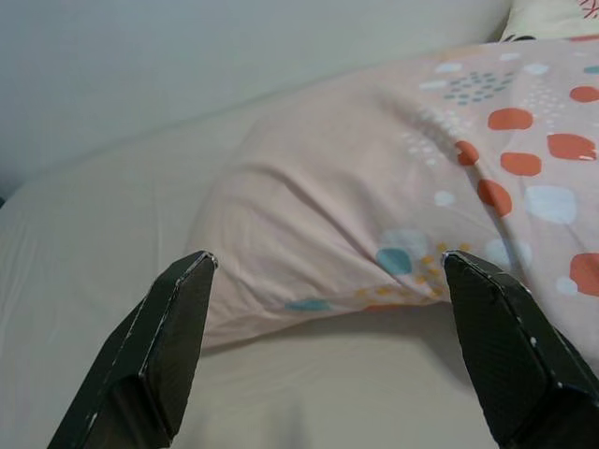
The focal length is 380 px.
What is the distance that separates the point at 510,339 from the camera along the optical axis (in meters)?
0.075

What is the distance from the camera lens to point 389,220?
0.294 meters

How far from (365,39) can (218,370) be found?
0.750 metres

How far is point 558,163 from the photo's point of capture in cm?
28.7

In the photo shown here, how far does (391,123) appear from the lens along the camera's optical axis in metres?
0.359

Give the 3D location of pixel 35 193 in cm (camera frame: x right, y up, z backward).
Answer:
(-59.7, 6.3, -83.9)

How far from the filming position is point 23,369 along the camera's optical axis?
0.507 metres

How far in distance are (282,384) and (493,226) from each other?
0.247 meters

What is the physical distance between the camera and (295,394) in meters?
0.368

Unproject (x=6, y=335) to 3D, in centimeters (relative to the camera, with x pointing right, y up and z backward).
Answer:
(-44.5, -17.1, -56.5)

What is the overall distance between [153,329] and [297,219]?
249 mm

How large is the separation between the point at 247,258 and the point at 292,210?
0.186 ft

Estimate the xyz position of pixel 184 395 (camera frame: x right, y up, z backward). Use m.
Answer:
(-0.026, -0.038, -0.083)

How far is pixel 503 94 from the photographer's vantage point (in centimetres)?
34.4

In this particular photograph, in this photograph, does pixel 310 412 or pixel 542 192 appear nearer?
pixel 542 192

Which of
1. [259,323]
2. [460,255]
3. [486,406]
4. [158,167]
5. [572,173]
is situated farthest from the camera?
[158,167]

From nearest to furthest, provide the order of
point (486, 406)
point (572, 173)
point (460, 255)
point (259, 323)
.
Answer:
point (486, 406), point (460, 255), point (572, 173), point (259, 323)

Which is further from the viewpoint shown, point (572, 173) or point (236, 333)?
point (236, 333)

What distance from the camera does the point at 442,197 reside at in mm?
293

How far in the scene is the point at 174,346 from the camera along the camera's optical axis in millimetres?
78

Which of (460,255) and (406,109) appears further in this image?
(406,109)

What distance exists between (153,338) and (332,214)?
241 millimetres

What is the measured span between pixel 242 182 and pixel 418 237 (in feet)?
0.581
